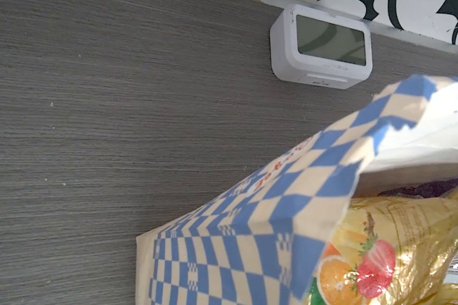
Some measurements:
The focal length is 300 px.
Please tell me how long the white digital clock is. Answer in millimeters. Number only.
143
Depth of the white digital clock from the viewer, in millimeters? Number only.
384
